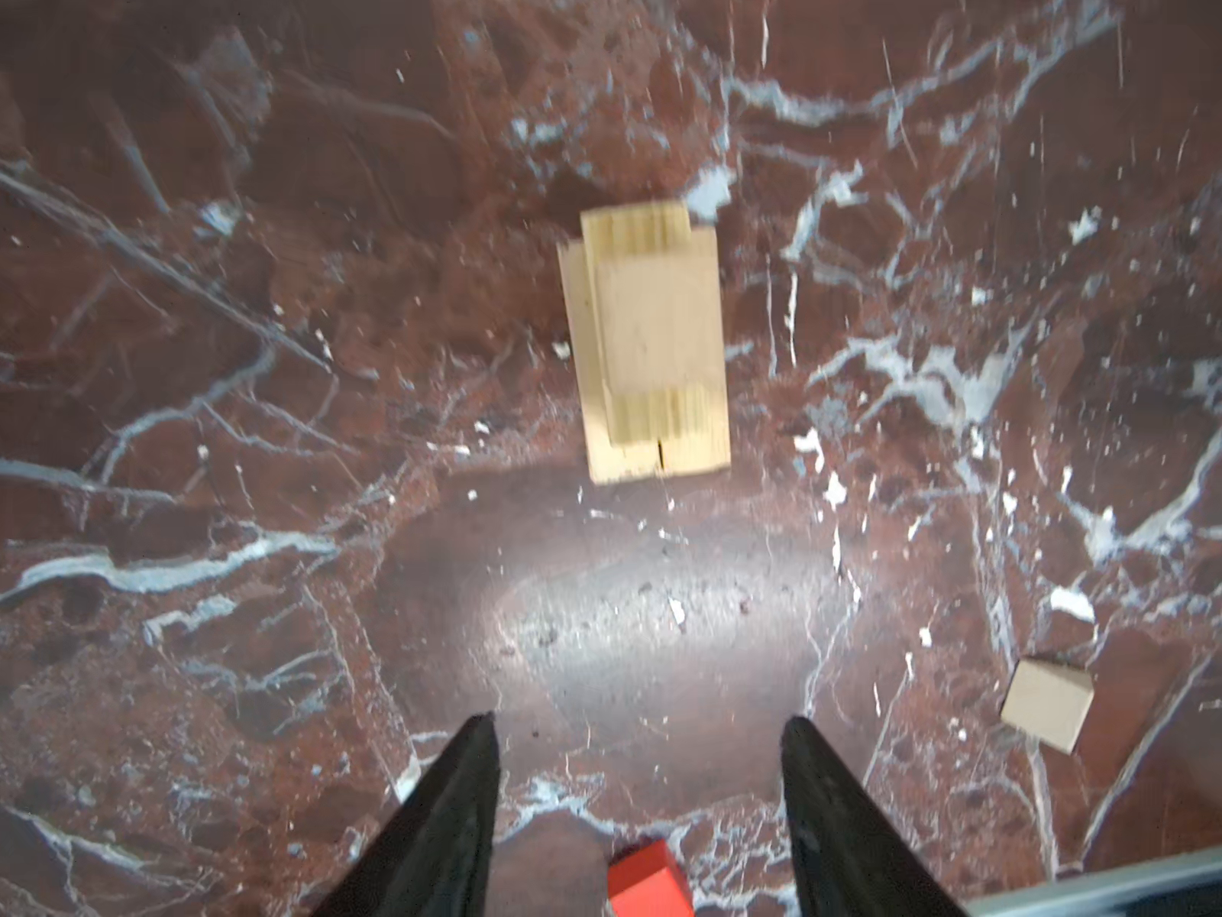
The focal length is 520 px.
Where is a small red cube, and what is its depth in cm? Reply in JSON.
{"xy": [646, 880], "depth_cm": 23.1}
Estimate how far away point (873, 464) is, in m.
0.22
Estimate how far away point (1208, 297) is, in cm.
22.4
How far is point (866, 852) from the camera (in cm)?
6.4
